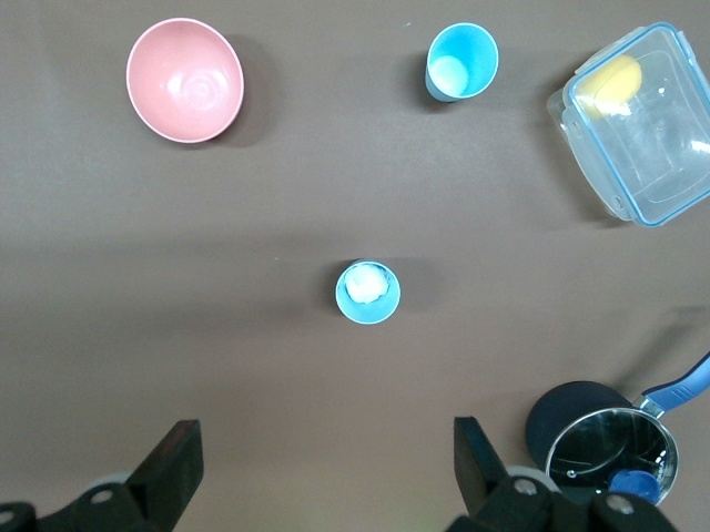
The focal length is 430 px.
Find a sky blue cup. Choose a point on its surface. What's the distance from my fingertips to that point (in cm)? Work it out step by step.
Where the fingertips would meet: pixel (329, 423), depth ≈ 16.4 cm
Sky blue cup: pixel (373, 313), depth ≈ 54.3 cm
Forward = object depth − fingertip depth = 54.3 − 16.4 = 37.9 cm
Right of the fingertips ≈ 3.0 cm
Down from the fingertips ≈ -0.3 cm
Distance = √(forward² + right² + down²) = √(37.9² + 3.0² + (-0.3)²) = 38.0 cm
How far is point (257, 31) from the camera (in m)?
0.525
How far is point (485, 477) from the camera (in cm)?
11.3
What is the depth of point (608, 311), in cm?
59.7
